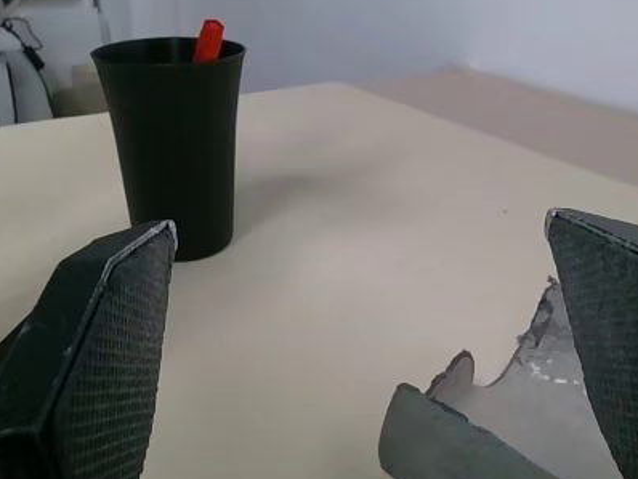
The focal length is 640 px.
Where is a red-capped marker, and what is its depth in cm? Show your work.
Pixel: (207, 39)
Endpoints: (204, 63), (215, 20)
Size in pixels = √((215 - 204)² + (63 - 20)²) = 44 px
Real size ≈ 2.3 cm
Depth = focal length · real size / size in pixels = 640 · 2.3 / 44 = 33.5 cm
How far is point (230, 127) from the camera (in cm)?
35.6
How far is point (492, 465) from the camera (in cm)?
18.7
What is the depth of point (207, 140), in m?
0.34
